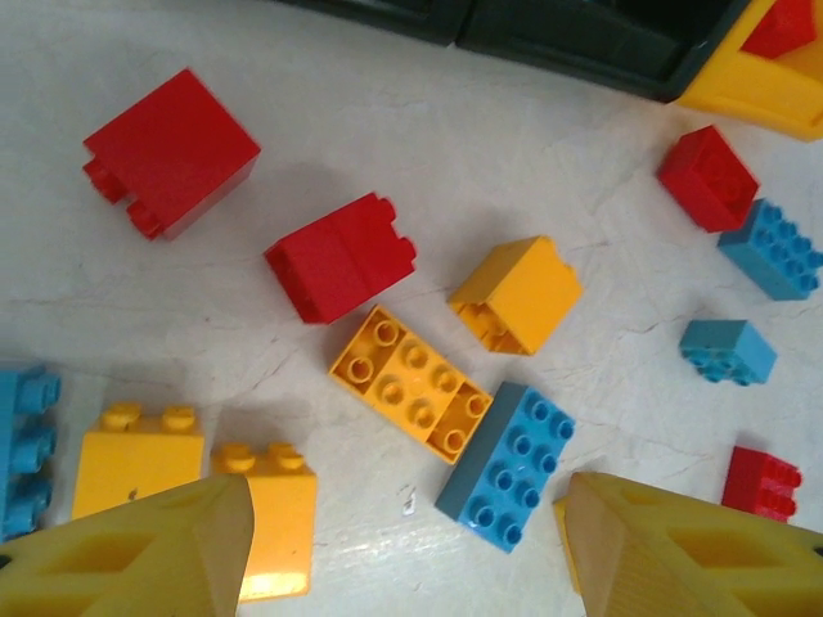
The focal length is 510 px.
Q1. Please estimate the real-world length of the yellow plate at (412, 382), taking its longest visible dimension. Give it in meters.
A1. 0.062 meters.

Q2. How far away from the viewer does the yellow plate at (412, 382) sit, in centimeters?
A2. 19.1 centimeters.

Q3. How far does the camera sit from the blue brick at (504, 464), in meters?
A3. 0.207 meters.

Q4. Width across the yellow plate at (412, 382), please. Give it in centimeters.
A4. 3.1 centimeters.

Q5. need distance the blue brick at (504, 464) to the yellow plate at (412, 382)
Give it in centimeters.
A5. 5.5 centimeters.

